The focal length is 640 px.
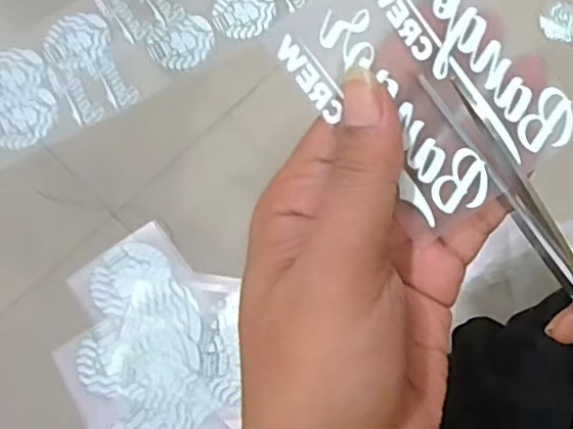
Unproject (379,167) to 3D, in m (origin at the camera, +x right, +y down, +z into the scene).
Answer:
(0.030, -0.015, 0.200)

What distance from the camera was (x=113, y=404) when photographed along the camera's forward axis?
24.53 inches

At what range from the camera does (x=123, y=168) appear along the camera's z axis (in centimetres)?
68.6

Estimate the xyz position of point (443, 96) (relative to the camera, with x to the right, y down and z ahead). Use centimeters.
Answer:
(5.5, -4.1, 21.4)

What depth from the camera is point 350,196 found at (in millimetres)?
201

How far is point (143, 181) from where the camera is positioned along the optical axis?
26.89 inches

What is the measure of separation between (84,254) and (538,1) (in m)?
0.526

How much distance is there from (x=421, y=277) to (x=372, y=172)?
5.4cm

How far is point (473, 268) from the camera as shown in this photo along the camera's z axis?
0.572 metres

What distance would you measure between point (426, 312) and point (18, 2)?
4.269ft

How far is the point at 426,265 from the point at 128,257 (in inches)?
18.43

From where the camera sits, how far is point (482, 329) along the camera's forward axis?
19.72 inches

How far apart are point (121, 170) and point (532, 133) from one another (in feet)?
1.745

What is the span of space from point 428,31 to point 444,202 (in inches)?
2.37

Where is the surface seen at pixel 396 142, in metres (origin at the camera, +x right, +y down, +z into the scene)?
(0.036, -0.023, 0.203)

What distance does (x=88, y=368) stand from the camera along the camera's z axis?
0.633m

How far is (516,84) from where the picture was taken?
20.9 cm

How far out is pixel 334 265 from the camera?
19.5cm
